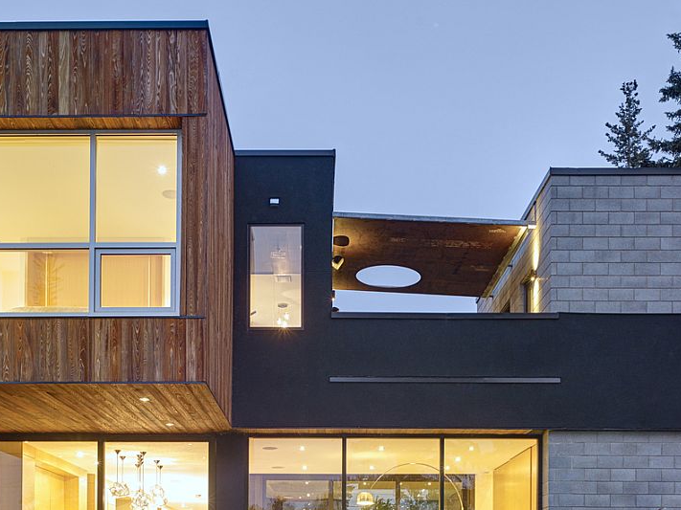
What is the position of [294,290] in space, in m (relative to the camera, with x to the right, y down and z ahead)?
(-0.57, 0.44, 11.90)

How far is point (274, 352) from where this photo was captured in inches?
458

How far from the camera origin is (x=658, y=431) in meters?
11.4

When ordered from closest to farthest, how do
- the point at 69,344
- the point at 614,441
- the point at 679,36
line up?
the point at 69,344 → the point at 614,441 → the point at 679,36

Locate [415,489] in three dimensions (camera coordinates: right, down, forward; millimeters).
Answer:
(916, 2882, 11839)

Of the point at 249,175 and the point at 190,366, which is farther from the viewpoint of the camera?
the point at 249,175

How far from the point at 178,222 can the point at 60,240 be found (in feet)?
3.74

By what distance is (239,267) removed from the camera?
11.8 m

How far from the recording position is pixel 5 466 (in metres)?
12.3

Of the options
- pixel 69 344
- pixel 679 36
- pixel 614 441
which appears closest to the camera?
pixel 69 344

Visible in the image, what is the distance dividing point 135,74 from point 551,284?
219 inches

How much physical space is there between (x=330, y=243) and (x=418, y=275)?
3484mm

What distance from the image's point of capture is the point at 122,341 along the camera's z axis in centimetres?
873

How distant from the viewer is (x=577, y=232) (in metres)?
11.7

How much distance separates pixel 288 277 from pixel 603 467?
4.34 meters

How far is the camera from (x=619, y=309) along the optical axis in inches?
460

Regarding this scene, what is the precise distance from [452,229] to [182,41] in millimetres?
4903

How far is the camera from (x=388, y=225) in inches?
489

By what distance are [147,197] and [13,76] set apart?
166cm

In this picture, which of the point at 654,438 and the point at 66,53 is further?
the point at 654,438

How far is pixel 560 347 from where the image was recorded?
11.6m

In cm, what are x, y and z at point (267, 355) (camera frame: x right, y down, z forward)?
(-88, 121, 1162)

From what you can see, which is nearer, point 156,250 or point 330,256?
point 156,250
